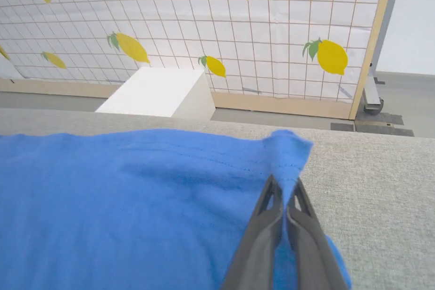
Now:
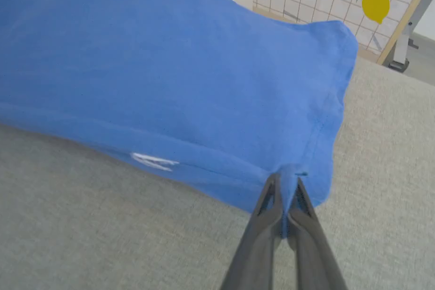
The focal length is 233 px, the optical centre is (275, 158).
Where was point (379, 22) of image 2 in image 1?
[341, 74]
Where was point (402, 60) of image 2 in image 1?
[376, 101]
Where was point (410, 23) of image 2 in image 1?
[371, 64]
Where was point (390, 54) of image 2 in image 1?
[363, 99]
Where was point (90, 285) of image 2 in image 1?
out of view
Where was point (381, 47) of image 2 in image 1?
[351, 95]
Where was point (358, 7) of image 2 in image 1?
[315, 65]
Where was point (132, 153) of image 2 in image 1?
out of view
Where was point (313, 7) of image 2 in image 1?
[270, 77]
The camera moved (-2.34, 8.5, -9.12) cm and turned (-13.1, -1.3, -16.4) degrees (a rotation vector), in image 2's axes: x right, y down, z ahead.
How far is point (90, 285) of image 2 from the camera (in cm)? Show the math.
Same point in image 1: out of view, so can't triangulate
Depth ≈ 14.7 cm
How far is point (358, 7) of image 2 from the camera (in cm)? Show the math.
Same point in image 1: (315, 65)
Lens distortion: small
Without the rotation = (315, 65) rotated by (13.1, 1.3, 16.4) degrees = (362, 15)
Shift in y = 15 − 7 = 8 px, too small to triangulate
Depth ≈ 65.8 cm
